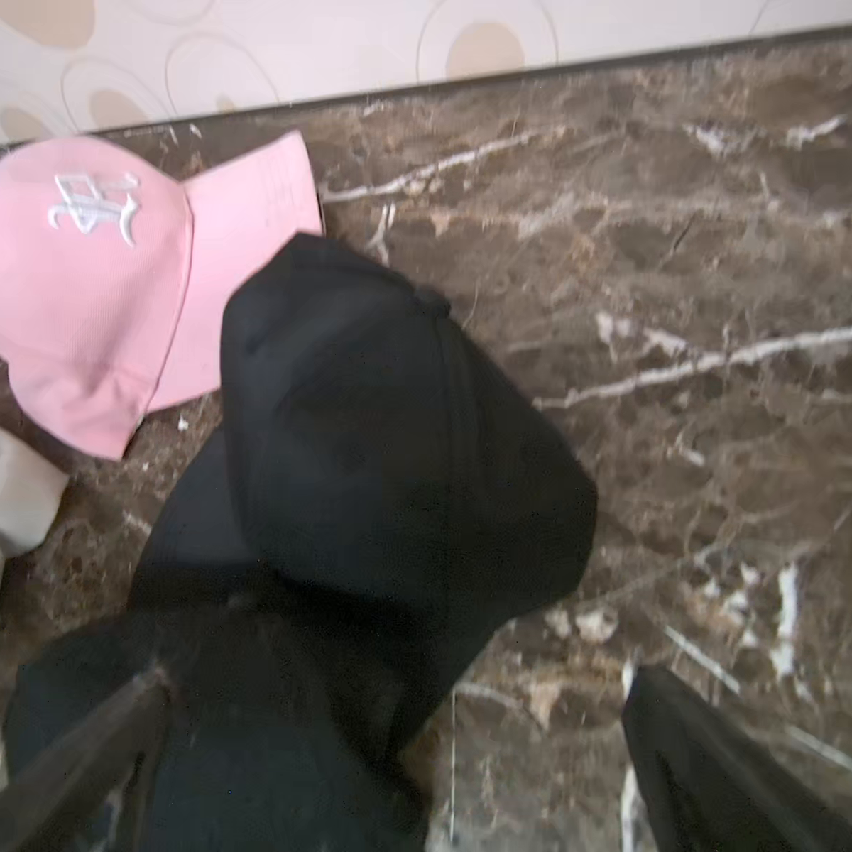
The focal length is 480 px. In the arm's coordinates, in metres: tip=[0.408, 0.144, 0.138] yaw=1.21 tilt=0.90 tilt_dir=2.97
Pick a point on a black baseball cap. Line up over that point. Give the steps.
Black baseball cap: pixel (383, 483)
Going straight down, the gripper lands at: (469, 670)
Offset right in the picture: about -0.019 m
Offset up in the picture: about 0.055 m
Picture right, in the arm's axes = (cos(yaw), sin(yaw)) = (cos(1.21), sin(1.21)) = (0.353, 0.936)
Picture up, in the arm's axes = (-sin(yaw), cos(yaw)) = (-0.936, 0.353)
Move = offset right * picture right + offset up * picture up = -0.019 * (0.353, 0.936) + 0.055 * (-0.936, 0.353) = (-0.058, 0.002) m
Target = tip + move = (0.408, 0.144) + (-0.058, 0.002) = (0.350, 0.146) m
Distance to move = sqrt((-0.058)^2 + 0.002^2) = 0.058 m
Lined up before the move (within 0.02 m)? 0.058 >= 0.02, so no
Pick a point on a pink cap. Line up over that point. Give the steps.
Pink cap: pixel (99, 258)
Going straight down, the gripper lands at: (469, 670)
Offset right in the picture: about -0.180 m
Offset up in the picture: about 0.183 m
Picture right, in the arm's axes = (cos(yaw), sin(yaw)) = (cos(1.21), sin(1.21)) = (0.353, 0.936)
Picture up, in the arm's axes = (-sin(yaw), cos(yaw)) = (-0.936, 0.353)
Move = offset right * picture right + offset up * picture up = -0.180 * (0.353, 0.936) + 0.183 * (-0.936, 0.353) = (-0.235, -0.104) m
Target = tip + move = (0.408, 0.144) + (-0.235, -0.104) = (0.173, 0.040) m
Distance to move = sqrt((-0.235)^2 + (-0.104)^2) = 0.257 m
Lined up before the move (within 0.02 m)? 0.257 >= 0.02, so no
